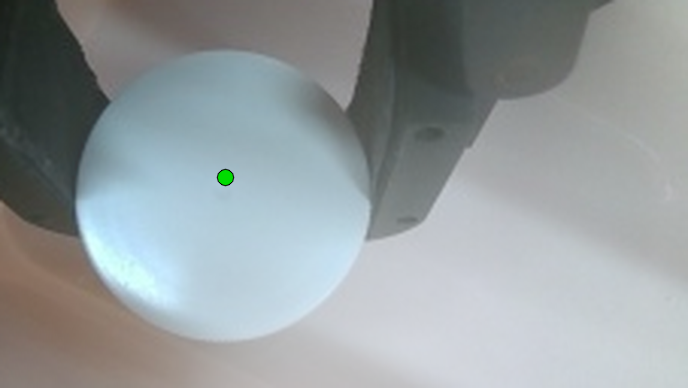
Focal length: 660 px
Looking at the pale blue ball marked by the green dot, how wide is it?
approx. 0.04 m
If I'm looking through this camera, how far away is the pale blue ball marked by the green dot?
approx. 0.09 m
